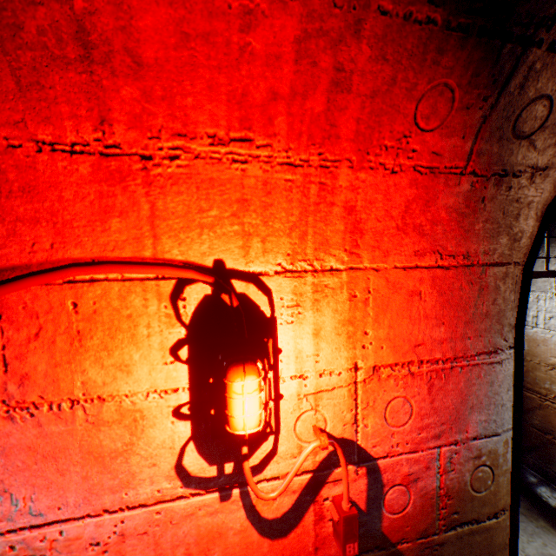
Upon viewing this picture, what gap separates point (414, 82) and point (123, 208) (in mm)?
812

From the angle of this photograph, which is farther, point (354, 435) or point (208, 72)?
point (354, 435)

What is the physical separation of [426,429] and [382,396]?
0.23 metres

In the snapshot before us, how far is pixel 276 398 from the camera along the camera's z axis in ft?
2.90

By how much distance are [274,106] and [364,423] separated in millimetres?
1013

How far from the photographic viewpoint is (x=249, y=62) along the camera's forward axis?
24.5 inches

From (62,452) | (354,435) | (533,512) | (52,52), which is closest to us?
(52,52)

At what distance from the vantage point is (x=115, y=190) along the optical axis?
2.29 feet

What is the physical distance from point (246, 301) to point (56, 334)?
0.51 meters

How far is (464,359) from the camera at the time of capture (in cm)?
104

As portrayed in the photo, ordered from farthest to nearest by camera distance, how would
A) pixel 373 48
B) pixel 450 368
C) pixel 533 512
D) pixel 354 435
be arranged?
pixel 533 512 > pixel 450 368 > pixel 354 435 > pixel 373 48

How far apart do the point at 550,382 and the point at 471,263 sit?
260 cm

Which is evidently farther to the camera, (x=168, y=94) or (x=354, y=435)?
(x=354, y=435)

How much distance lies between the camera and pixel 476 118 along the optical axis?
81 centimetres

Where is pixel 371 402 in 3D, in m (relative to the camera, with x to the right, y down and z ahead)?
(0.32, 0.43, 0.96)

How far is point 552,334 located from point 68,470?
3547mm

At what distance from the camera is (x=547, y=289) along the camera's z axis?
2.55 meters

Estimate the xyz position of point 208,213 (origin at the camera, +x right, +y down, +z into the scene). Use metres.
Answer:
(-0.19, -0.18, 0.76)

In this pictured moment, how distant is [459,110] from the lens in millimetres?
781

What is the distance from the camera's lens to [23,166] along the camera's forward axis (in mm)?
636

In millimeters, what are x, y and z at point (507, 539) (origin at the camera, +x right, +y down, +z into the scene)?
(952, 1082, 1152)

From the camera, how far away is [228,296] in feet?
2.61

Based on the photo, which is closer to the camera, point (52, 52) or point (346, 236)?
point (52, 52)
